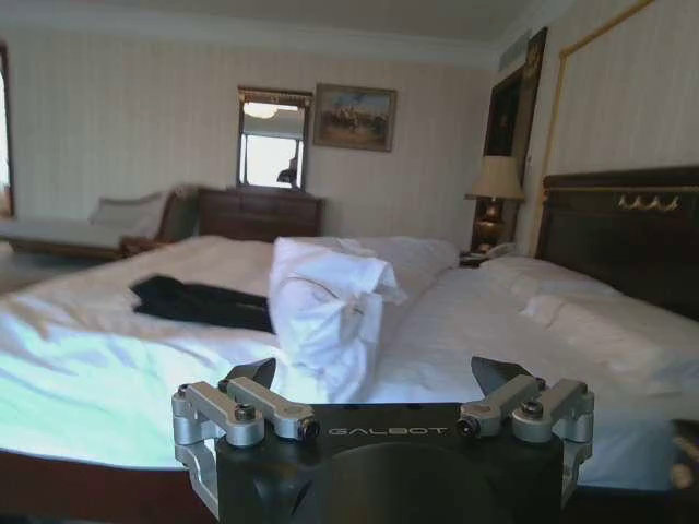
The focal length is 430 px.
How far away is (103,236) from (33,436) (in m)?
3.37

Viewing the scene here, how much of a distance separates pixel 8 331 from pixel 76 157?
4.09m

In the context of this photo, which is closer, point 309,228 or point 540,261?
point 540,261

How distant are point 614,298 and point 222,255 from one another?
1646 mm

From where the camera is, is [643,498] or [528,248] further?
[528,248]

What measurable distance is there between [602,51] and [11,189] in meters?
5.24

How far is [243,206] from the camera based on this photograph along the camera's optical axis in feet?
12.98

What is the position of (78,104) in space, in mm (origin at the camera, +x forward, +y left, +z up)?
(4206, 2699, 1603)

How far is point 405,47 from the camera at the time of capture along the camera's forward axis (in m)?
4.11

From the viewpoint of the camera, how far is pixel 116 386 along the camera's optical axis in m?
0.89

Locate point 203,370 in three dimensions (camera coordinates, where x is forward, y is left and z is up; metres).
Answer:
(0.897, 0.310, -0.216)

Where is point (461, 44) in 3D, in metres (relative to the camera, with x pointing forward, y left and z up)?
(4.106, -1.042, 2.135)

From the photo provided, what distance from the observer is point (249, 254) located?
2.11 metres

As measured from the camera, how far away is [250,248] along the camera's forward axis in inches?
89.63

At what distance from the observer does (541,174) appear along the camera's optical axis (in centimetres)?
286.8

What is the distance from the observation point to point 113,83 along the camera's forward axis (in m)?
4.17

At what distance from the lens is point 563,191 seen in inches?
97.63

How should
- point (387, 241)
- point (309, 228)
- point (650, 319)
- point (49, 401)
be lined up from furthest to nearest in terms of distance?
1. point (309, 228)
2. point (387, 241)
3. point (650, 319)
4. point (49, 401)

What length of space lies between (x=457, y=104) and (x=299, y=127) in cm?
155.5

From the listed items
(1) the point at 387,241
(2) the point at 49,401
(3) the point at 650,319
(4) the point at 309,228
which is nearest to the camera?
(2) the point at 49,401

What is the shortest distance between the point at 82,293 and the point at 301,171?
3.23m

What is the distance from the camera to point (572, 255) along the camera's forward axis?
7.572ft

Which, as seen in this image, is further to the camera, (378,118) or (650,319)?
(378,118)
